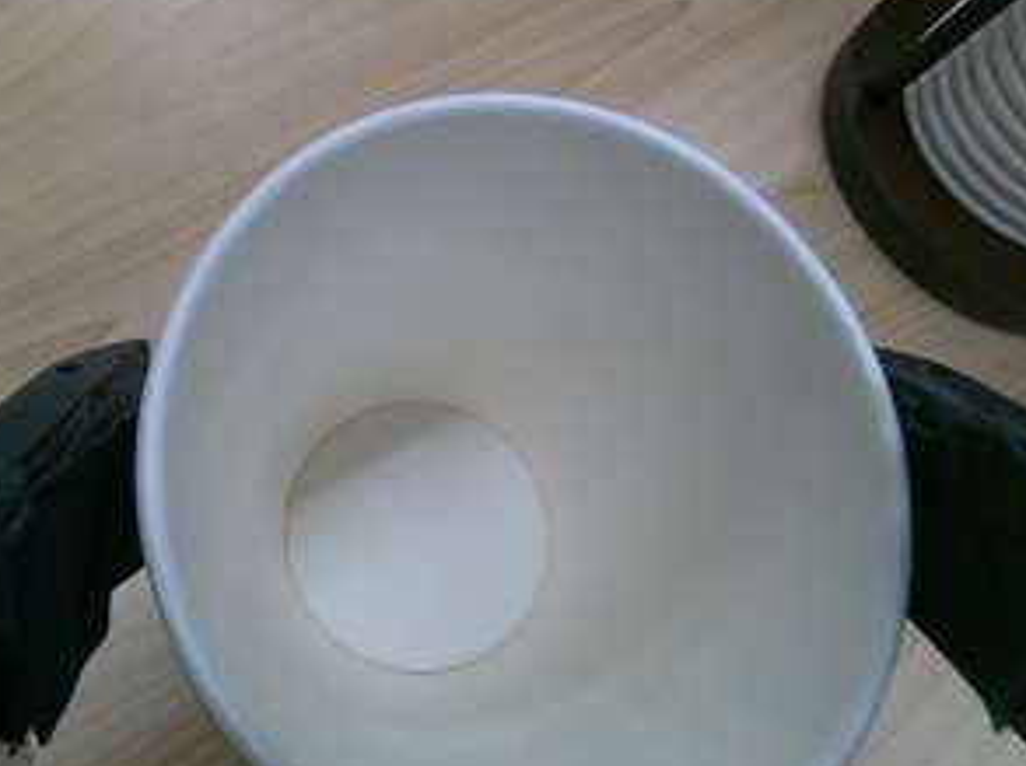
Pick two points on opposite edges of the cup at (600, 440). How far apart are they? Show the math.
True span ≈ 7.1 cm
Endpoints: (141, 440), (898, 440)
Apparent span = 898 − 141 = 757 px
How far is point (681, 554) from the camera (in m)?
0.095
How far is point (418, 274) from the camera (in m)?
0.100
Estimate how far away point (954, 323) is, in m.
0.187
